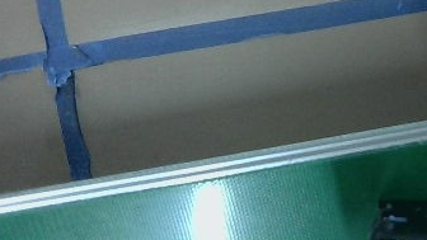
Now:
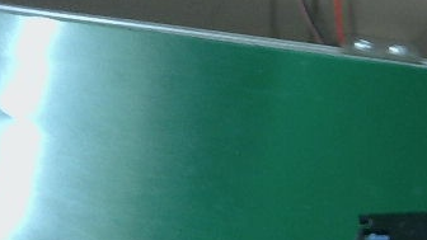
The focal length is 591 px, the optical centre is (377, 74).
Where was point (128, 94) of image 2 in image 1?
out of view
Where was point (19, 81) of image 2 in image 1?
out of view
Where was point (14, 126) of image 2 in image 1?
out of view
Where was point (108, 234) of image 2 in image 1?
out of view
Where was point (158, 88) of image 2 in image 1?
out of view
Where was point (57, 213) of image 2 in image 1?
out of view
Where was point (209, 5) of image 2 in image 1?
out of view
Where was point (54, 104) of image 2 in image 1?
out of view
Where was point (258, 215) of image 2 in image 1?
out of view
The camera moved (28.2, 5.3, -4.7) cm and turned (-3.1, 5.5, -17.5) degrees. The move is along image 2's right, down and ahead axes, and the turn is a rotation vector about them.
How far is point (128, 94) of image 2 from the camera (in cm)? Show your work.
Match in image 1: out of view, so can't triangulate
Depth ≈ 23.4 cm
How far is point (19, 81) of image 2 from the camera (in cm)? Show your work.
Match in image 1: out of view, so can't triangulate
Depth ≈ 23.3 cm
